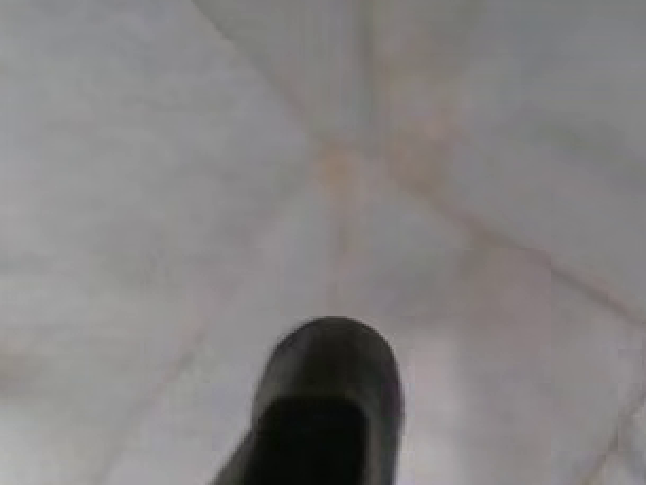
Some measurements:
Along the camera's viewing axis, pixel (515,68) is 688 millimetres out.
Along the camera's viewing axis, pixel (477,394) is 631 millimetres out.
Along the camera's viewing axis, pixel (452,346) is 643 millimetres out.
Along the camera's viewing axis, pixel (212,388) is 667 millimetres out.
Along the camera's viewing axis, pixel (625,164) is 657 millimetres out.
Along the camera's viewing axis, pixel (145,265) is 699 millimetres out.
